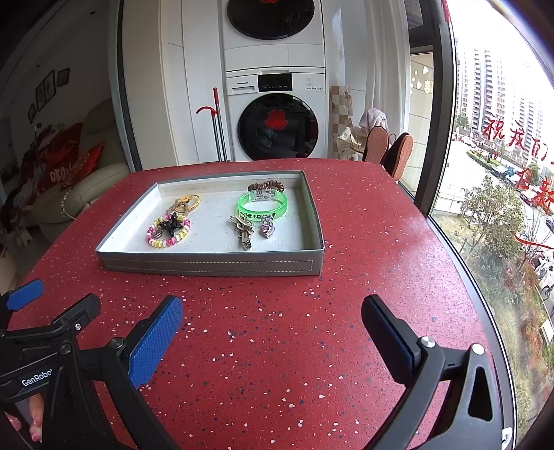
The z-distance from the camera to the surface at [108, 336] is 15.8cm.
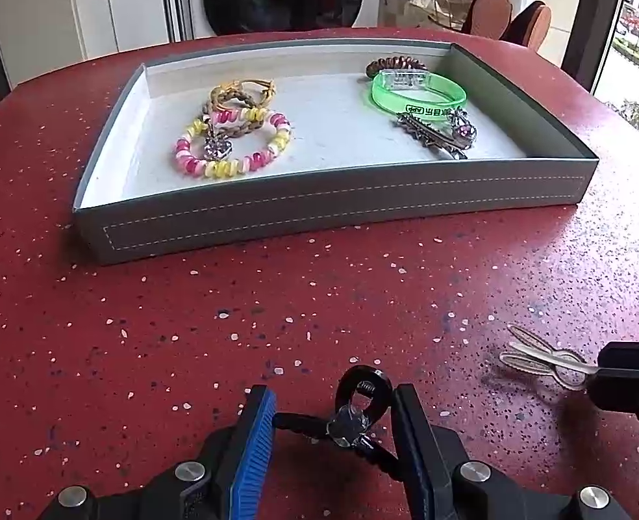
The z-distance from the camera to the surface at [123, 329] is 15.7cm.
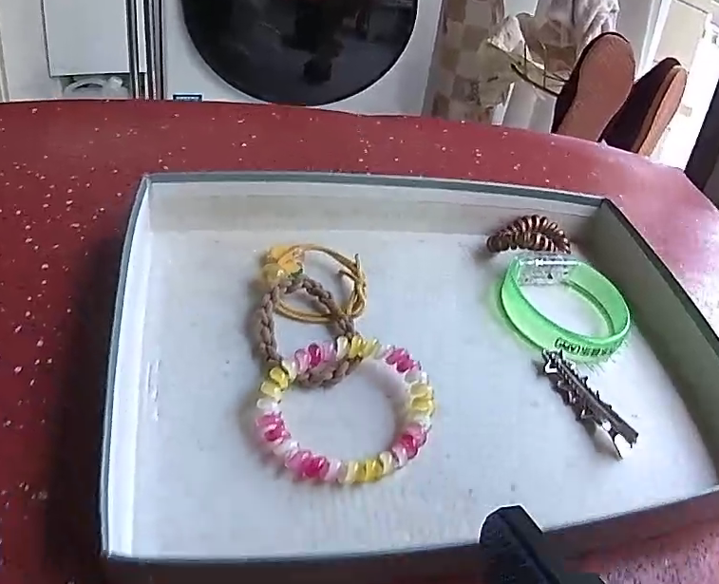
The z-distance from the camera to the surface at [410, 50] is 125.2cm.
